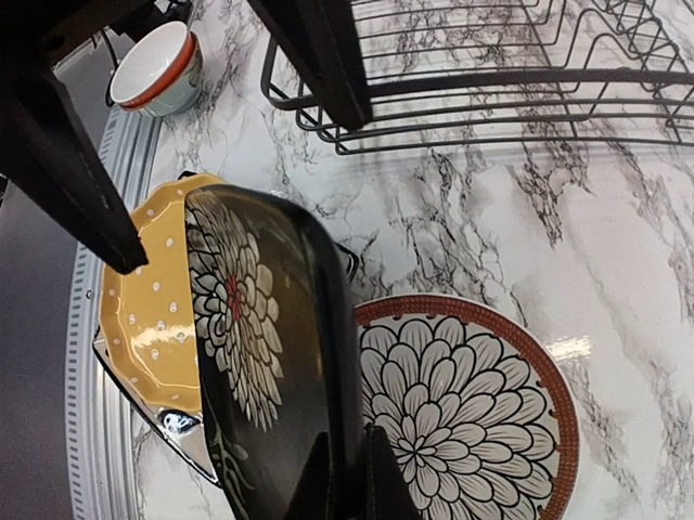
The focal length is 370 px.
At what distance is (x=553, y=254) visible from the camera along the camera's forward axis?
0.236m

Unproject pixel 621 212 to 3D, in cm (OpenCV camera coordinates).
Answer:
(21.4, -3.4, 22.5)

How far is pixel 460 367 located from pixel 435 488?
84 mm

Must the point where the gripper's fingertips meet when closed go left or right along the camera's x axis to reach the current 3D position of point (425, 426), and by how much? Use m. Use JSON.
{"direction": "right", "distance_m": 0.055}

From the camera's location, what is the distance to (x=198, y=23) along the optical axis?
470 millimetres

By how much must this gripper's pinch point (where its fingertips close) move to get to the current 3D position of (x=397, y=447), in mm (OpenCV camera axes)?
(37, 76, 131)

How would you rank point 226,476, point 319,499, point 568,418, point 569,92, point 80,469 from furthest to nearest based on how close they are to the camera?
point 80,469
point 569,92
point 226,476
point 568,418
point 319,499

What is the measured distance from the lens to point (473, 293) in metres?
0.248

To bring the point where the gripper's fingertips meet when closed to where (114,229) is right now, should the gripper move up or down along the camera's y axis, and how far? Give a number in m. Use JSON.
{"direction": "up", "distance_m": 0.057}

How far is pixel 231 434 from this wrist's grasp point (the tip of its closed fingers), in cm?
14.5

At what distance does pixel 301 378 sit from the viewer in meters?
0.108

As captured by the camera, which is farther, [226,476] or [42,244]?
[42,244]

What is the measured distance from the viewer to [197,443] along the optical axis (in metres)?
0.258

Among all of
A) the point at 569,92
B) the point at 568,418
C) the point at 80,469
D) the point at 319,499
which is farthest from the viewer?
the point at 80,469

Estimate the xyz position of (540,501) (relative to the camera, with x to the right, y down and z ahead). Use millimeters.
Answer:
(122, 148, 170)

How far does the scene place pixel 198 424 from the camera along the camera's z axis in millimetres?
267

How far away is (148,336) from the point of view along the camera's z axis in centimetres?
29.1

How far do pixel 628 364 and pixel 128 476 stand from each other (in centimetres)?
44.5

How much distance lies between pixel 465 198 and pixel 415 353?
12.1cm

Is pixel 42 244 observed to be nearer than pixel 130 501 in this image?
No

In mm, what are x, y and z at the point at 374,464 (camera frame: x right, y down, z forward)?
(8, 46, 73)

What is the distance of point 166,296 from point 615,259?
0.357 meters

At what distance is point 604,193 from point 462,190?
0.380 feet

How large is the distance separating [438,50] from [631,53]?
204mm

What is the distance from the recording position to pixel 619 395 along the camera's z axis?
0.193 meters

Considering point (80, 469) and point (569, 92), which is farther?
point (80, 469)

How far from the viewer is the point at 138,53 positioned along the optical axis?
13.99 inches
